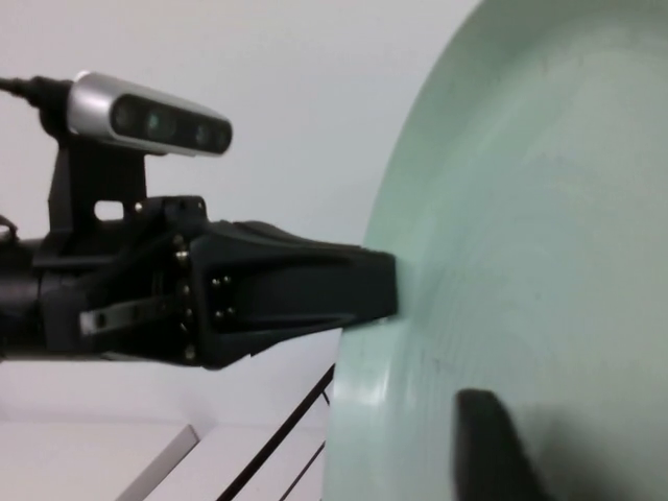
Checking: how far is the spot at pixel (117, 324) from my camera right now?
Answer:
about 8.4 in
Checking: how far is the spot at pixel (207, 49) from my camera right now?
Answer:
about 21.8 in
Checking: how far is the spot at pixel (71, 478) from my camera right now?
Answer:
about 33.5 in
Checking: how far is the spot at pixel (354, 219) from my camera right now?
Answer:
about 22.8 in
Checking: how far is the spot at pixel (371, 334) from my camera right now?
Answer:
about 8.9 in
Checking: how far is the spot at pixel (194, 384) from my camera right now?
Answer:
about 35.8 in
